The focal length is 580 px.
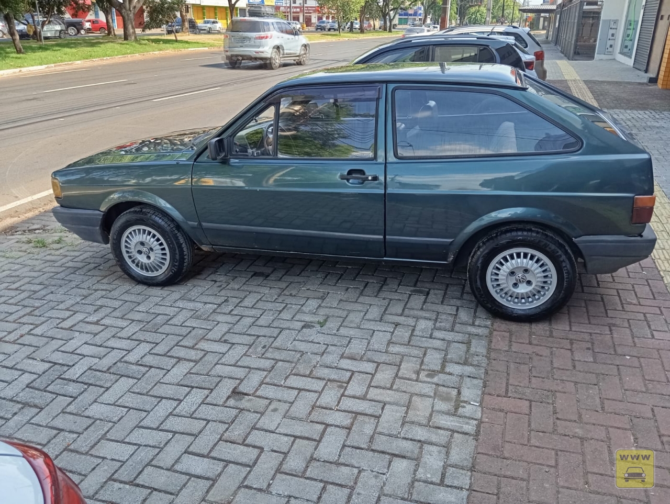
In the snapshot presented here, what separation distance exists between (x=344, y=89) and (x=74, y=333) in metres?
2.65

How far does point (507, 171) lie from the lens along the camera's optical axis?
12.8 feet

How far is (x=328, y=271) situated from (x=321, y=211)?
90 centimetres

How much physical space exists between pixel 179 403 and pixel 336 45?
1633 inches

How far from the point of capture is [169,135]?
5555mm

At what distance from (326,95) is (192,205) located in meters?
1.36

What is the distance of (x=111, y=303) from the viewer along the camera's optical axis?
4.61 m

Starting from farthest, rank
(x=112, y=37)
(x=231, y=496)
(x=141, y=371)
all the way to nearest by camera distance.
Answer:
(x=112, y=37) > (x=141, y=371) > (x=231, y=496)

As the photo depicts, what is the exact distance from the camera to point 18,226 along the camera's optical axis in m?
6.37

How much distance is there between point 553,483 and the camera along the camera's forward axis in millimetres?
2752

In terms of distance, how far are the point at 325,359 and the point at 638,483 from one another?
6.13ft

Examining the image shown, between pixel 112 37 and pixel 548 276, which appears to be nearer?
pixel 548 276

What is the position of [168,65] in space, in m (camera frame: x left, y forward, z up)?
(7.15, 24.84, 8.02)

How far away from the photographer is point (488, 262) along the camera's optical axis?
410 centimetres

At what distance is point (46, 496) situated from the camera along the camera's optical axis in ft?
5.59

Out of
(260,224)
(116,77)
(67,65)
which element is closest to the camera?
(260,224)

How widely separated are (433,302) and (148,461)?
2.40 m

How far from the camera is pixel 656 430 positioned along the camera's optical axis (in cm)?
307

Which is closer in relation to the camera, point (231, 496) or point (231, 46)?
point (231, 496)

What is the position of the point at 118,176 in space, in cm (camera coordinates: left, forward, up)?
(175, 467, 61)

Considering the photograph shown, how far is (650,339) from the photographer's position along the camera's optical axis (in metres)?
3.91

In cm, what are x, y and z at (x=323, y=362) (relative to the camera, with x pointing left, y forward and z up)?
(7, 375, -72)
